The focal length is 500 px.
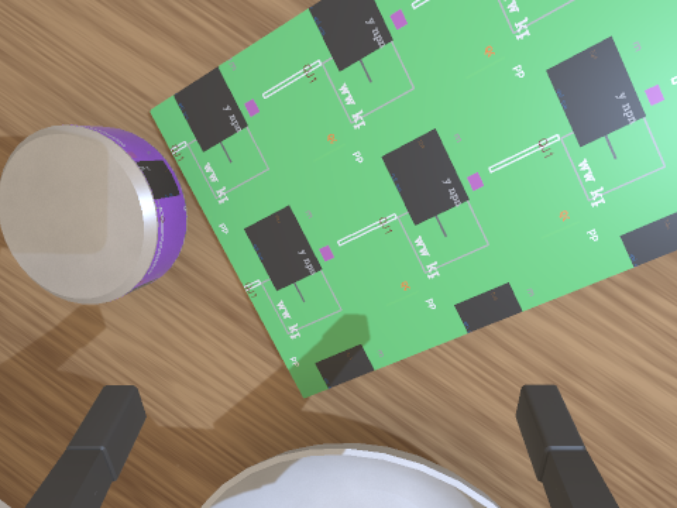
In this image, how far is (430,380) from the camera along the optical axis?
0.820 feet

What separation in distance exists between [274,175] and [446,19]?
0.101 m

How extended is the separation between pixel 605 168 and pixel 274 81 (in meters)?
0.147

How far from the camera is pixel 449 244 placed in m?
0.225

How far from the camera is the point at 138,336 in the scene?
0.283 meters

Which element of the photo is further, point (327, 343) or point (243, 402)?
point (243, 402)

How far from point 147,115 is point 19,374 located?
180 mm

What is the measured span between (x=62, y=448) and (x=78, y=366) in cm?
5.8

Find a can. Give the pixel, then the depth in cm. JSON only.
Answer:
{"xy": [90, 212], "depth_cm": 23.2}

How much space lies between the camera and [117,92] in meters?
0.255

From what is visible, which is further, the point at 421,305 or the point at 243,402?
the point at 243,402

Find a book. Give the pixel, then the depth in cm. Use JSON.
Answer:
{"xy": [473, 161], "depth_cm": 21.5}

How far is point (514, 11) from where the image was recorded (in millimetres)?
200

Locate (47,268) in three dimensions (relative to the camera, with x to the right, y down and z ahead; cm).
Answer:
(-13.9, 0.7, 24.4)

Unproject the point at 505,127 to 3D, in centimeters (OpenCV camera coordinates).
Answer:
(7.1, -5.3, 21.0)

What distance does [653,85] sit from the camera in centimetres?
19.4

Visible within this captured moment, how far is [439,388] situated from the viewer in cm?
25.0

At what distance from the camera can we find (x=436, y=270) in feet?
0.750
